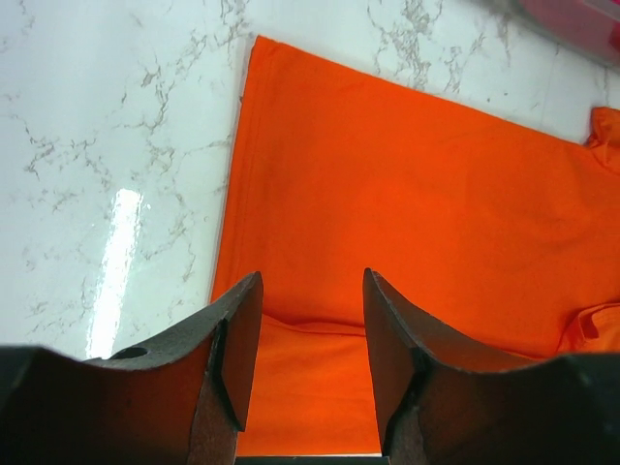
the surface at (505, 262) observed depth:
384 millimeters
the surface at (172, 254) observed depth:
284 millimeters
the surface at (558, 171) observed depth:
396 millimeters
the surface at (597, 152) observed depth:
405 millimeters
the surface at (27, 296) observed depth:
256 millimeters
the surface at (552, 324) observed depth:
412 millimeters
